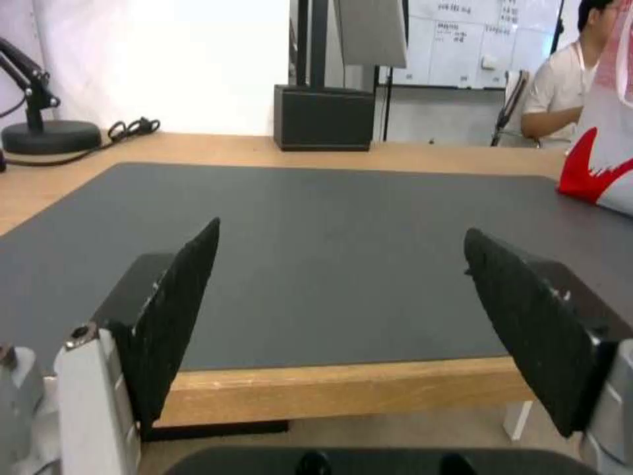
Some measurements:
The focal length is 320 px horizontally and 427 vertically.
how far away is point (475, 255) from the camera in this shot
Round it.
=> 12 centimetres.
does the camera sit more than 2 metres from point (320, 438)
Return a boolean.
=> False
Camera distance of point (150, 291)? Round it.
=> 9 centimetres.
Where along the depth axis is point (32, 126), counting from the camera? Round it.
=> 57 centimetres.
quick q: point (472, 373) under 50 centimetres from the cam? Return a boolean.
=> True
